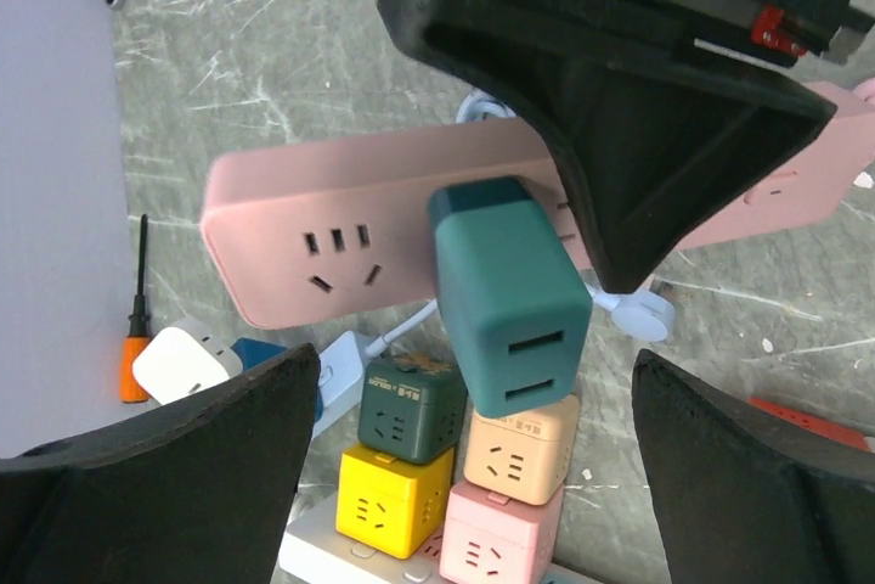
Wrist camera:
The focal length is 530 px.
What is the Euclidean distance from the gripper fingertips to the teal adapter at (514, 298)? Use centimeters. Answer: 5.0
